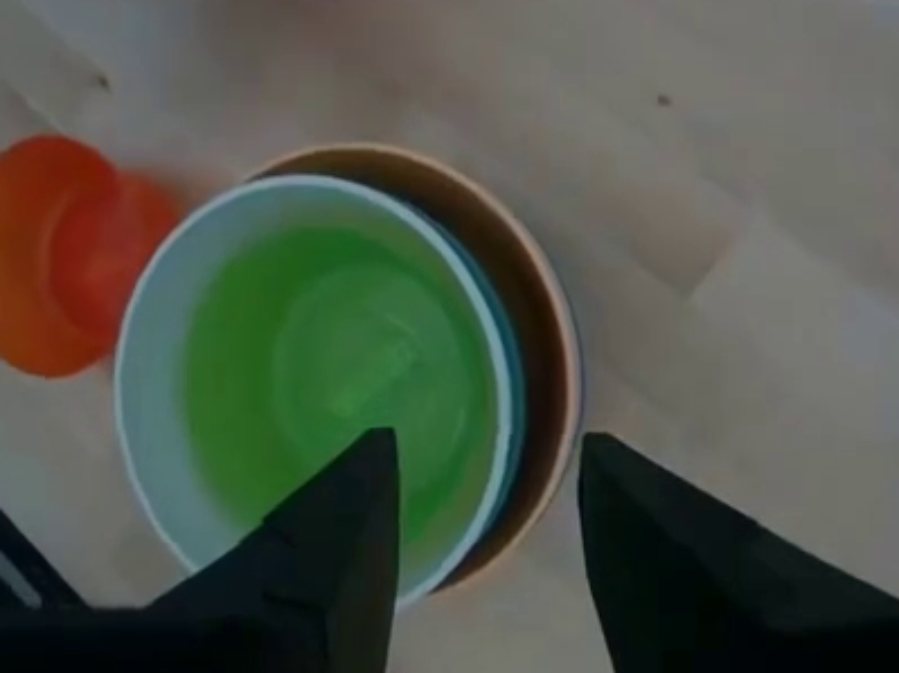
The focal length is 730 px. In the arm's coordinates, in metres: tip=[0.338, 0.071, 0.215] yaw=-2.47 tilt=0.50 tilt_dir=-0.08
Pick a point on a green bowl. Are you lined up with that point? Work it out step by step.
Green bowl: pixel (339, 359)
Spot straight below the gripper: (625, 373)
Offset right in the image: about -0.116 m
Offset up in the image: about 0.005 m
Image right, in the arm's axes = (cos(yaw), sin(yaw)) = (cos(-2.47), sin(-2.47)) = (-0.783, -0.622)
Image up, in the arm's axes = (-sin(yaw), cos(yaw)) = (0.622, -0.783)
Move = offset right * image right + offset up * image up = -0.116 * (-0.783, -0.622) + 0.005 * (0.622, -0.783) = (0.094, 0.068) m
Target = tip + move = (0.338, 0.071) + (0.094, 0.068) = (0.432, 0.139) m
Distance to move = sqrt(0.094^2 + 0.068^2) = 0.116 m
Lined up (within 0.02 m)? 0.116 >= 0.02, so no
